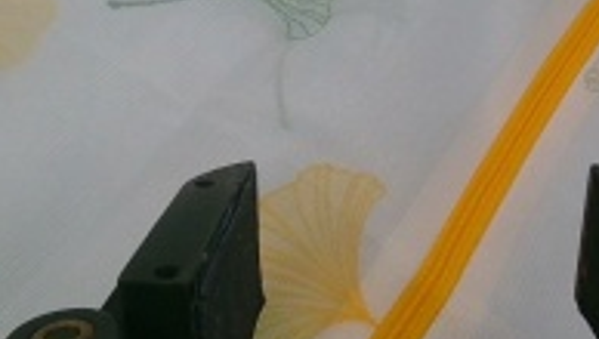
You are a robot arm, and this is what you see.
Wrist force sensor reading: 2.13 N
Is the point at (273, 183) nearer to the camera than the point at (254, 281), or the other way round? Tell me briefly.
It's the point at (254, 281).
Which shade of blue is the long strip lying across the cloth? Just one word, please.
Orange
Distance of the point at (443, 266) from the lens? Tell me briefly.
It's roughly 16.6 centimeters from the lens.
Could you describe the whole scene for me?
The view looks onto a whitish cloth decorated with faint yellow and green fan-shaped leaves. A long yellow-orange strip with lengthwise ridges runs diagonally across the right side. Black gripper parts reach in at the lower left and the right edge.
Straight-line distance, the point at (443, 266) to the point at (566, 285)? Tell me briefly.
It comes to 3.6 centimeters.
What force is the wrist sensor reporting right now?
2.13 N
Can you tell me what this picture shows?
A yellow-orange ridged strip lies on a pale cloth printed with fan-shaped leaves, with black gripper jaws at the edges of the view.
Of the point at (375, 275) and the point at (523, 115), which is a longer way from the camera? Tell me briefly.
The point at (523, 115) is further.
